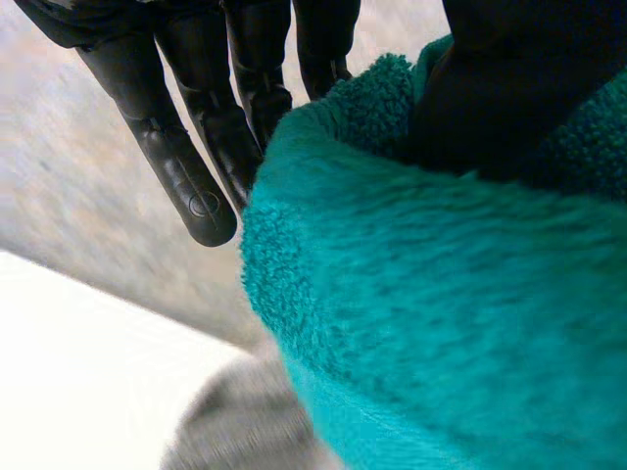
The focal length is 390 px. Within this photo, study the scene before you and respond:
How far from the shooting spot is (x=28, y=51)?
461 millimetres

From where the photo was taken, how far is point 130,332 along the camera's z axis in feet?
1.588

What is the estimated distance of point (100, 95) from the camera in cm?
47.7

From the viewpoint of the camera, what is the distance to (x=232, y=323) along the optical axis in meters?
0.543

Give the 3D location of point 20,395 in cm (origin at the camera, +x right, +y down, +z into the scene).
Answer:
(-32.2, 17.2, 41.8)

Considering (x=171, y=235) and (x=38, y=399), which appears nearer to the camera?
(x=38, y=399)

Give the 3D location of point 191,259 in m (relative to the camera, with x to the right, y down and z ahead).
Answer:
(-0.167, 0.029, 0.522)

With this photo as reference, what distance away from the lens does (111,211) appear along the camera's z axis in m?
0.501

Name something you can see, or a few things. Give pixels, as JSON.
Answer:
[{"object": "green towel", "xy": [441, 323]}]

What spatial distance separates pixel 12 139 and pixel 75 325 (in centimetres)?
24.6

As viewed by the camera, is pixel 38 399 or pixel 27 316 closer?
pixel 38 399

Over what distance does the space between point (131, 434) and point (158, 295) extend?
18.4cm

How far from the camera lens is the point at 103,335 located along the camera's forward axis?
46.7cm

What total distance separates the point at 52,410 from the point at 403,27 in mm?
613

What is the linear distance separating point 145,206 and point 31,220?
0.477 ft

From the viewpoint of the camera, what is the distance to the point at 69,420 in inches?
15.95

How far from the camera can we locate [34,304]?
49.5 cm
